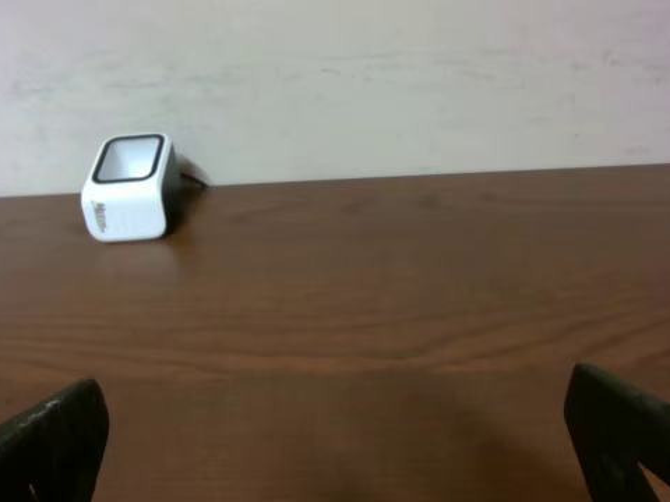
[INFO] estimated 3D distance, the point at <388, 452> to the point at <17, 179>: 63.2 centimetres
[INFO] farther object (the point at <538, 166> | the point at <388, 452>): the point at <538, 166>
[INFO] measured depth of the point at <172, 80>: 54.6 centimetres
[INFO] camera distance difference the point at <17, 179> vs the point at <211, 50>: 9.0 centimetres
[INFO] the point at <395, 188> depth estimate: 57.1 centimetres
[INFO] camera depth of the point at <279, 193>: 58.1 centimetres
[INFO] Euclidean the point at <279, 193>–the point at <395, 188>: 14.7 centimetres
